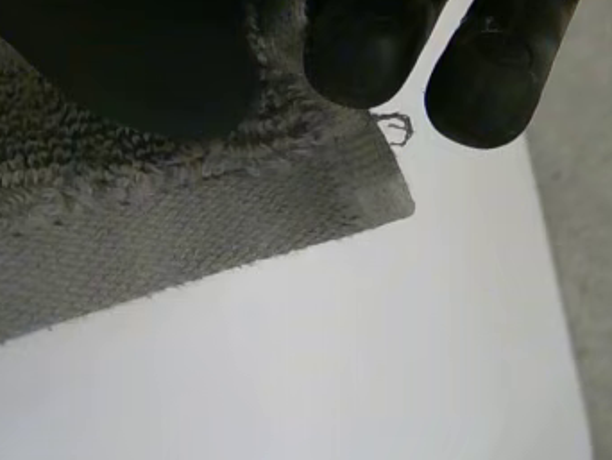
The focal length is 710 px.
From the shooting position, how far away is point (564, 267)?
2.003ft

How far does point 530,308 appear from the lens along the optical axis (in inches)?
22.32

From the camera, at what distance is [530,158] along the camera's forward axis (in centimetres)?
60.3

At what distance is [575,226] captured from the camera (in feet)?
1.959

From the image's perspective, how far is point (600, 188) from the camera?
1.902 feet

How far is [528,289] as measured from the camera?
1.865 ft

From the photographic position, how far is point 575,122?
1.897 ft
